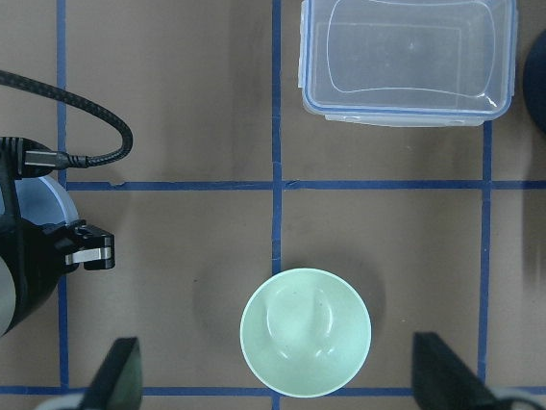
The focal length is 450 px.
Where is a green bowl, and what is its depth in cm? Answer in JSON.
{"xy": [306, 322], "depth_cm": 50.2}
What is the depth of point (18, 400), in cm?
51.6
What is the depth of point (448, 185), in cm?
50.2
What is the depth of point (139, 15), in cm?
49.9
